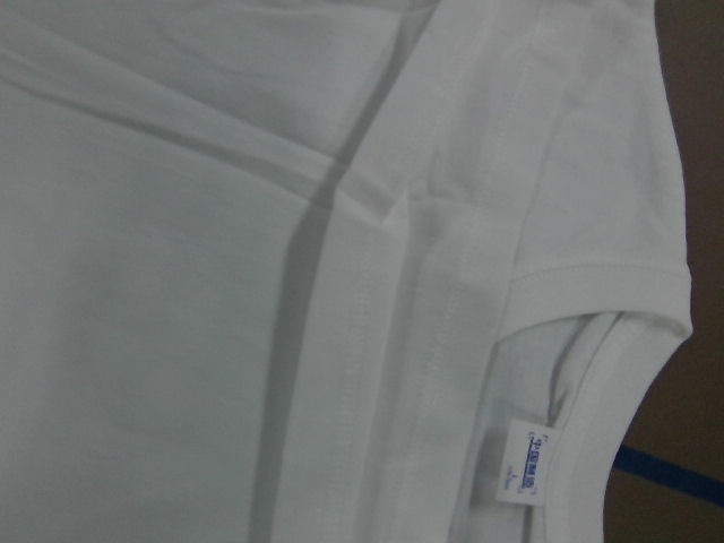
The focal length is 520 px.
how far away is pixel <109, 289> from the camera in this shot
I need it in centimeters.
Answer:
19.3 centimeters
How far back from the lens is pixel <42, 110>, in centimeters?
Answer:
19.9 centimeters
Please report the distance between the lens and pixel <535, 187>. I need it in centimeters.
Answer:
22.1 centimeters
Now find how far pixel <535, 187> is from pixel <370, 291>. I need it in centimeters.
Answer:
8.4 centimeters
